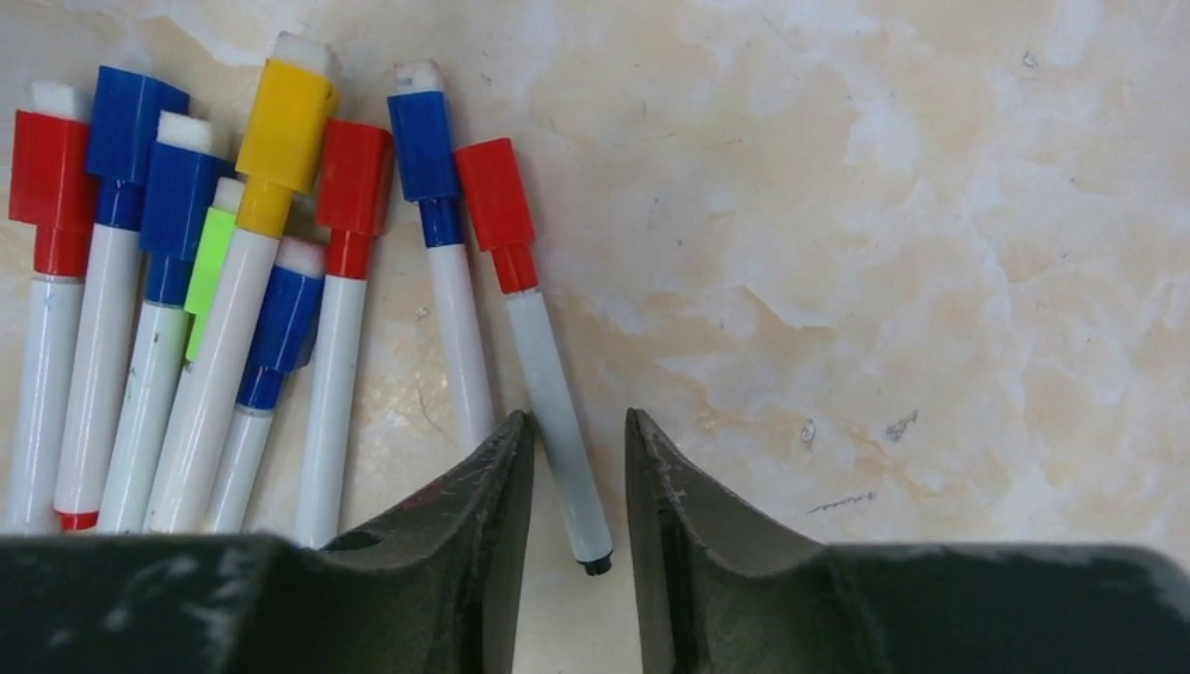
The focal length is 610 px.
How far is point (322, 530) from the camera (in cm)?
14.5
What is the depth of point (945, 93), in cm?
15.1
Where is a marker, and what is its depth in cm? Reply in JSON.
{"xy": [489, 174], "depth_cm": 13.4}
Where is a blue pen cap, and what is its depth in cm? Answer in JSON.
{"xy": [134, 97], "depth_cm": 12.6}
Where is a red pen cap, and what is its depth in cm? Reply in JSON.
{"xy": [51, 188], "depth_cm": 12.7}
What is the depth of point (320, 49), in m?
0.123
